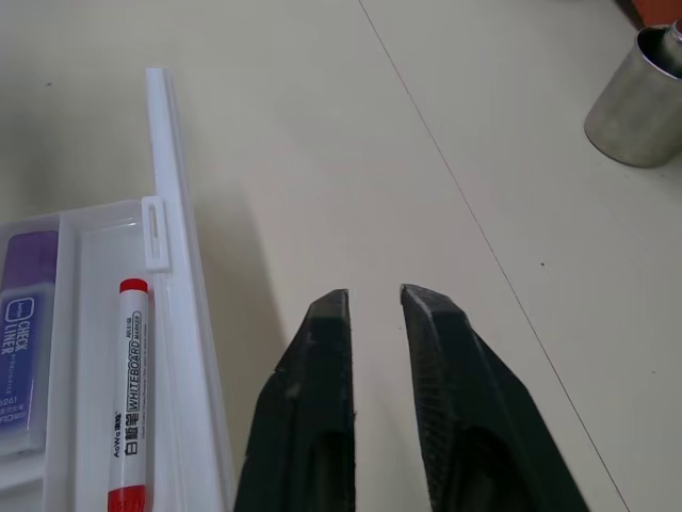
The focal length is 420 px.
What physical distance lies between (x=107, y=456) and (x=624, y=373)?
26.1 centimetres

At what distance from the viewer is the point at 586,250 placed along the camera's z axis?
270 mm

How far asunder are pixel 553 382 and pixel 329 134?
213 mm

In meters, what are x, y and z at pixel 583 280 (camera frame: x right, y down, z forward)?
(0.152, 0.015, 0.257)

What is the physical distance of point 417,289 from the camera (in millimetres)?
94

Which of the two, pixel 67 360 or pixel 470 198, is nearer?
pixel 67 360

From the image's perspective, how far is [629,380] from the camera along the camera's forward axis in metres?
0.22

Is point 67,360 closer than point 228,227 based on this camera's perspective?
Yes

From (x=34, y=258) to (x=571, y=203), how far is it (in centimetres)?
33.2

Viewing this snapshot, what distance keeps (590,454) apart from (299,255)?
7.09 inches

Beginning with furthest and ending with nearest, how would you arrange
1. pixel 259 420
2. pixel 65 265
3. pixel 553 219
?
pixel 553 219, pixel 65 265, pixel 259 420

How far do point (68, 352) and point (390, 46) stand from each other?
34.3 cm

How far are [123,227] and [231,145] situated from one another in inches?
3.66

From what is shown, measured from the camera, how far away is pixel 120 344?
196 mm

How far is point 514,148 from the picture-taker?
12.46 inches

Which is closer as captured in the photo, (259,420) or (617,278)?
(259,420)

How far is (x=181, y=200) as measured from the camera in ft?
0.44

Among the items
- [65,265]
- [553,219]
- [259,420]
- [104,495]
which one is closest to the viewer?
[259,420]

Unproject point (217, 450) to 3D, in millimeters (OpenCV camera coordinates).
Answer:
(-27, 45, 97)

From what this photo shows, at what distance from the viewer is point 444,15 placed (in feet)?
1.36

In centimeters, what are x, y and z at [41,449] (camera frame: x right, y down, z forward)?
(-12.5, 8.2, 17.5)

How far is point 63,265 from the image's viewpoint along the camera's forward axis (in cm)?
22.0

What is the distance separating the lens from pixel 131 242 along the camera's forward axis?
236 millimetres
